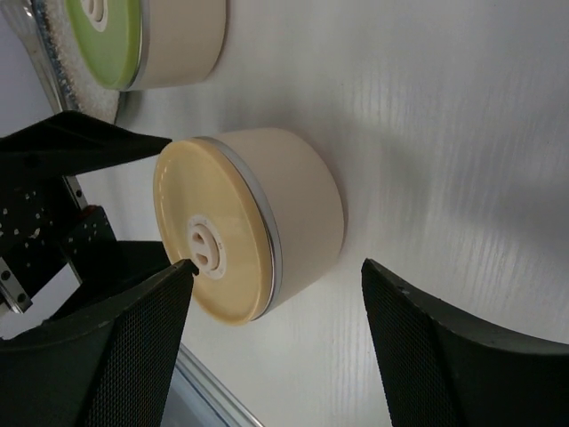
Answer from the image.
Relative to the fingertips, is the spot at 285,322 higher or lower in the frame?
lower
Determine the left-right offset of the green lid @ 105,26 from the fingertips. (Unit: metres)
0.116 metres left
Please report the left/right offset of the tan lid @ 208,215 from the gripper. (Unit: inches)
1.6 inches left
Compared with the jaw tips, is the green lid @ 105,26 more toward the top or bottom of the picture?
top
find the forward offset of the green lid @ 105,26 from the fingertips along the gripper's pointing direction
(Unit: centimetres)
16.7 centimetres
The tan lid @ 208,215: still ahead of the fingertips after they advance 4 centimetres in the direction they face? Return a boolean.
true
